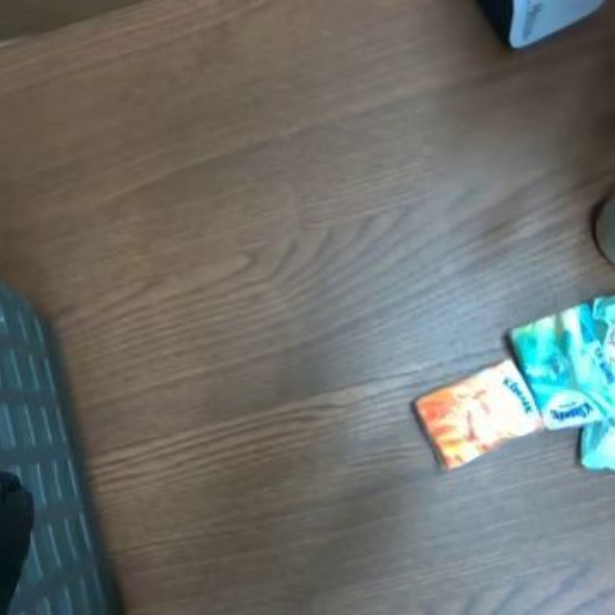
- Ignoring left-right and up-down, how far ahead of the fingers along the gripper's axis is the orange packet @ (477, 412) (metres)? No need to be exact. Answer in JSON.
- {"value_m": 0.23}
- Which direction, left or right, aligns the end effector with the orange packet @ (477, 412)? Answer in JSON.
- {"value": "right"}
